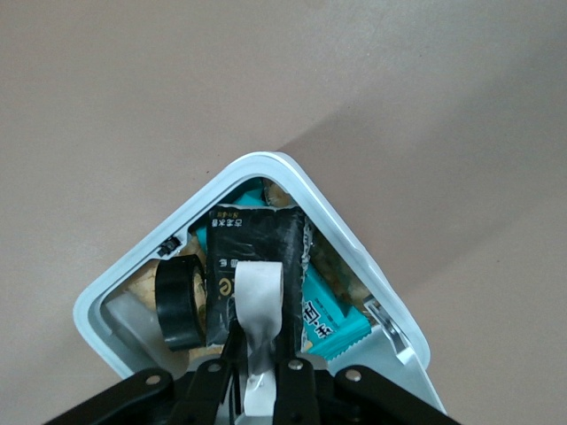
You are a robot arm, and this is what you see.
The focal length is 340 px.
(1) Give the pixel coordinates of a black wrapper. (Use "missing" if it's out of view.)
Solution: <252, 244>
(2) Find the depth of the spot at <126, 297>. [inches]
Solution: Approx. 7.6 inches.
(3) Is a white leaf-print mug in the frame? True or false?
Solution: False.
